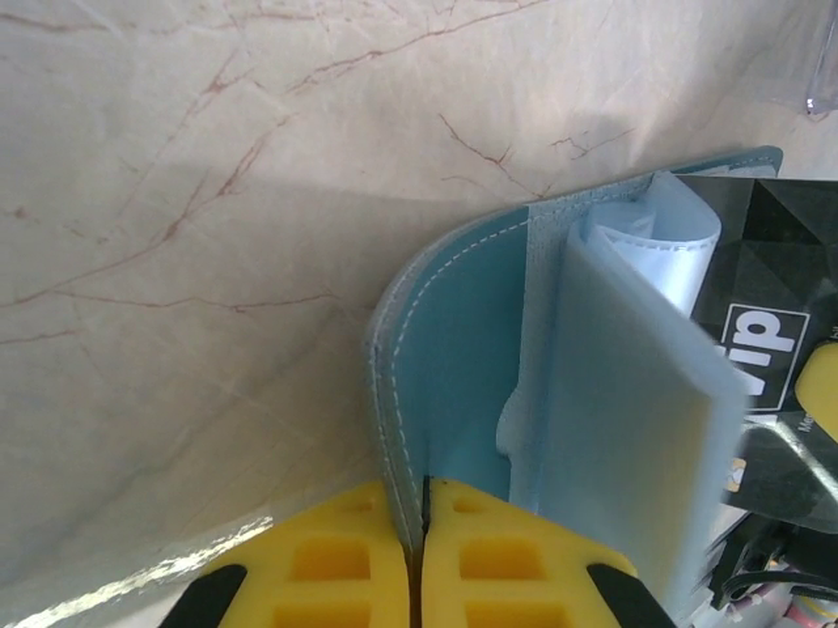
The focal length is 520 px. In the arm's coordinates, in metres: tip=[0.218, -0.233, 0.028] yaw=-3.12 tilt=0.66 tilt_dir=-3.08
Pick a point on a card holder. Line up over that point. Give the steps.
Card holder: pixel (447, 343)
Spot straight below the gripper: (374, 470)
Gap right in the image ~ 0.014 m
Gap up in the image ~ 0.027 m
Image right, in the arm's axes = (cos(yaw), sin(yaw)) = (cos(-3.12), sin(-3.12)) = (-1.000, -0.022)
Image up, in the arm's axes = (-sin(yaw), cos(yaw)) = (0.022, -1.000)
Move = gap right * image right + gap up * image up = 0.014 * (-1.000, -0.022) + 0.027 * (0.022, -1.000) = (-0.013, -0.027) m
Goal = tip + move = (0.218, -0.233) + (-0.013, -0.027) = (0.205, -0.260) m
Distance to move = sqrt((-0.013)**2 + (-0.027)**2) = 0.030 m
Lined up before the move (within 0.02 m)? 0.030 >= 0.02, so no
